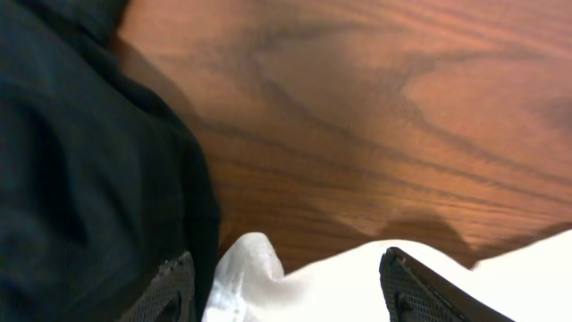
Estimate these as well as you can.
[request] Could you check whether the gripper is right or left of the white garment at (519,282) in this image?
[reply] left
[request] which way from the black garment at (108,204) are the jaws in the image, right or left?
[reply] right
[request] If the white garment at (519,282) is your reference, is the black garment at (108,204) up or down in this image?
[reply] up
